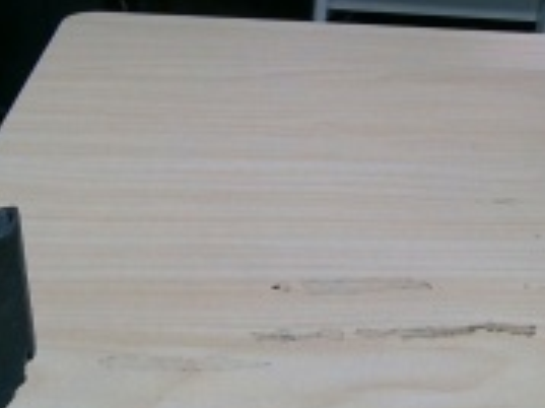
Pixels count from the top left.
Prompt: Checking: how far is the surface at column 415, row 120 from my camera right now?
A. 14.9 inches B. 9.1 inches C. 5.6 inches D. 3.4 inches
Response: A.

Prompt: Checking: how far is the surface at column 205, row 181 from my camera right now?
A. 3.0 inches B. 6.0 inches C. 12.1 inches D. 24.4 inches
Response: C.

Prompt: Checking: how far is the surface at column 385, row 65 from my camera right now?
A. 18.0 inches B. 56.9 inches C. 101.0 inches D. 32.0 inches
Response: A.

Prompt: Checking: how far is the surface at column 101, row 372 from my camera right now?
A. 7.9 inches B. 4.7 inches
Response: A.

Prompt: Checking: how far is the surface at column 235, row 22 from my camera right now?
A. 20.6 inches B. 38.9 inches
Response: A.

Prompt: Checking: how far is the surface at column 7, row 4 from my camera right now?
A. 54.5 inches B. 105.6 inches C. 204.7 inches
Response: A.

